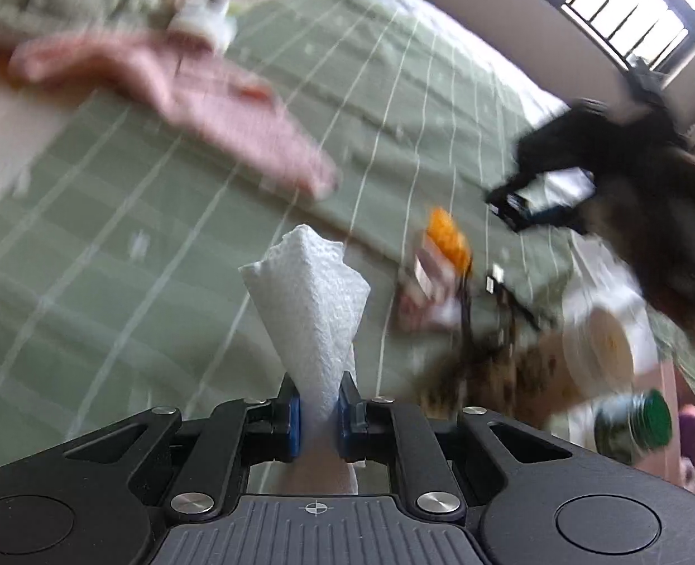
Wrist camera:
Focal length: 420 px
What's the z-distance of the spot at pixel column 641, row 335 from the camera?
About 563 millimeters
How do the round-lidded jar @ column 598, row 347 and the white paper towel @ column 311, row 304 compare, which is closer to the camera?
The white paper towel
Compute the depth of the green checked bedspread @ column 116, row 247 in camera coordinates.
About 225 millimeters
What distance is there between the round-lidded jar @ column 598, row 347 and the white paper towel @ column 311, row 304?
About 249 millimeters
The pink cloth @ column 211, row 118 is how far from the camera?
About 312 millimeters
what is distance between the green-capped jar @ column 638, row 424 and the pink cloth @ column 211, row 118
About 483 millimeters
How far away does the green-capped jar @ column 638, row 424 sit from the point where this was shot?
About 319 millimeters
